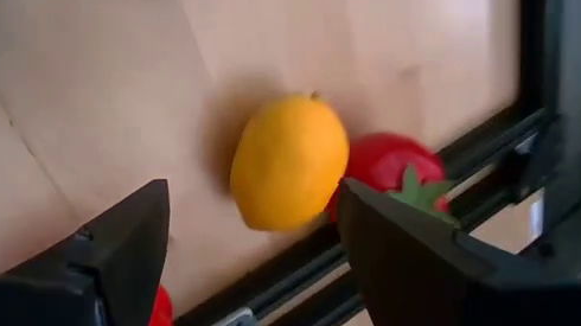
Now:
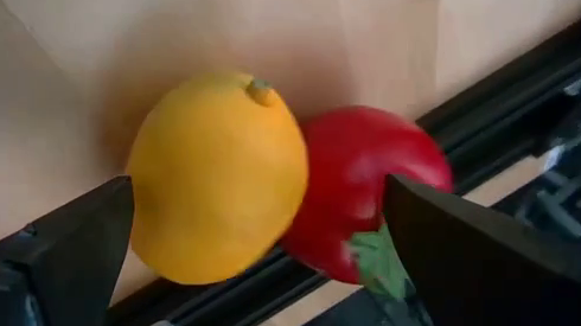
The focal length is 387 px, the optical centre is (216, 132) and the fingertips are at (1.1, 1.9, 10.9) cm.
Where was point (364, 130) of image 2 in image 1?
[387, 142]
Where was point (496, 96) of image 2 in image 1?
[469, 150]
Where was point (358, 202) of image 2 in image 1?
[386, 178]
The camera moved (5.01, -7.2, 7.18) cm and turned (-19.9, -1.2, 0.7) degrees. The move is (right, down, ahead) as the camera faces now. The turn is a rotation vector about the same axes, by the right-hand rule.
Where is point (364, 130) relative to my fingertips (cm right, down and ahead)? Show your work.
Same point in image 1: (387, 142)
Lens distortion: small
Without the rotation = (387, 142) rotated by (19.9, 1.2, -0.7) degrees = (406, 0)
Parallax in y = 0 - 130 = -130 px
Pixels from centre = 0 - 132 = -132 px
Depth = (focal length * move down - pixels from centre * move ahead) / parallax = (387 * (-7.2) - (-132) * 7.18) / (-130) = (-2786.4 - (-947.76)) / (-130) = -1838.64 / (-130) = 14.1 cm
Right of the camera = (x - centre x) * depth / focal length = (364 - 216) * 14.1 / 387 = 5.4 cm
Down from the camera = (y - centre y) * depth / focal length = (130 - 132) * 14.1 / 387 = -0.1 cm
From the fingertips = (right, down, depth) - fingertips = (5.4, -0.1, 14.1) - (1.1, 1.9, 10.9) = (4.3, -2.0, 3.2) cm
Between the fingers? no
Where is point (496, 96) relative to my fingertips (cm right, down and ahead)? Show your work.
Same point in image 1: (469, 150)
Lens distortion: small
Without the rotation = (469, 150) rotated by (19.9, 1.2, -0.7) degrees = (493, 8)
Parallax in y = 8 - 96 = -88 px
Pixels from centre = 8 - 132 = -124 px
Depth = (focal length * move down - pixels from centre * move ahead) / parallax = (387 * (-7.2) - (-124) * 7.18) / (-88) = (-2786.4 - (-890.32)) / (-88) = -1896.08 / (-88) = 21.5 cm
Right of the camera ≈ 15.7 cm
Down from the camera ≈ -2.0 cm
From the fingertips = (right, down, depth) - fingertips = (15.7, -2.0, 21.5) - (1.1, 1.9, 10.9) = (14.6, -3.9, 10.6) cm
Between the fingers? no
